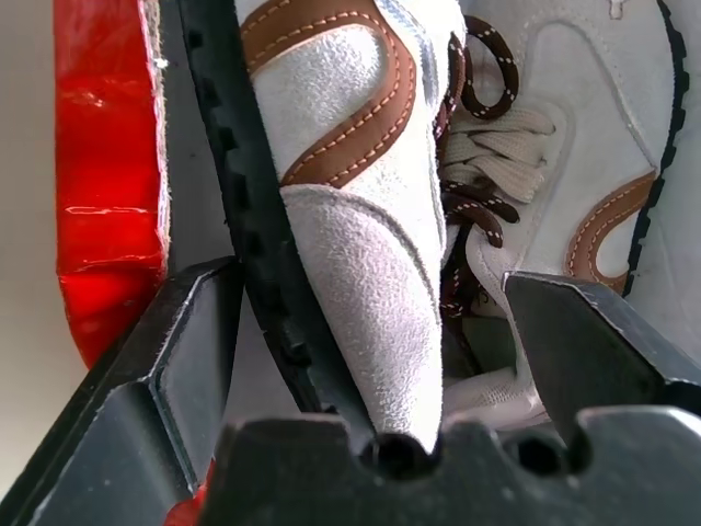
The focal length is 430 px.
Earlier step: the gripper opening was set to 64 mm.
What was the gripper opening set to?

The gripper opening was set to 64 mm.

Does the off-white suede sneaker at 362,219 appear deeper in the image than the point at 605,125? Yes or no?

no

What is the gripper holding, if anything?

Its open jaws are on either side of a shoe's toe, but it isn't clear that they are gripping it.

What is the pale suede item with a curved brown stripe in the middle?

It is an off-white sneaker.

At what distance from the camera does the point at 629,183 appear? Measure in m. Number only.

0.125

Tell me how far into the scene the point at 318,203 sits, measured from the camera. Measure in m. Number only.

0.081

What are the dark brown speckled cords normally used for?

Tying shoes

